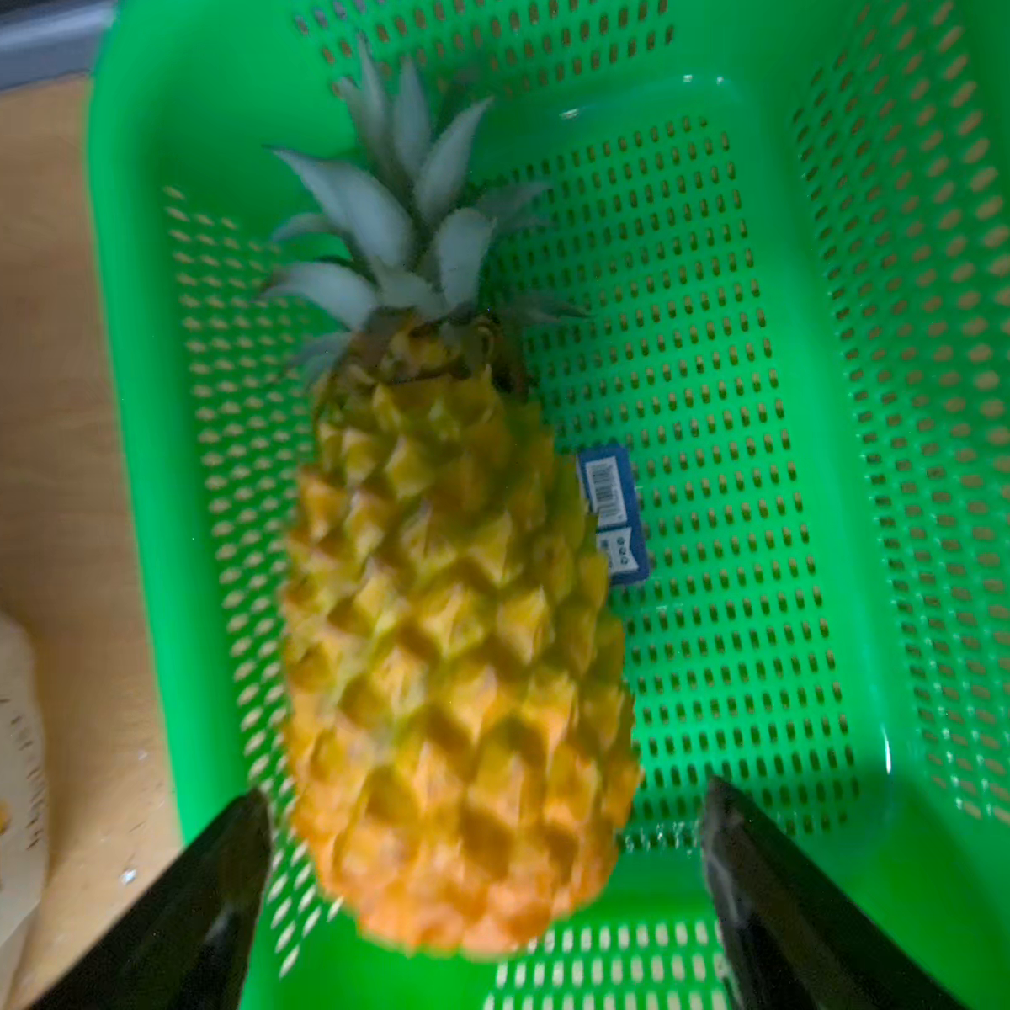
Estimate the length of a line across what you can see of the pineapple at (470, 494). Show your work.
Physical span ≈ 8.3 cm
Opposite edges: (298, 507), (578, 486)
Span in pixels = sqrt((578 - 298)^2 + (507 - 486)^2) = 281 px
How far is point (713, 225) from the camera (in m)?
0.228
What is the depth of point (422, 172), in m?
0.174
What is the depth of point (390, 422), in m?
0.161
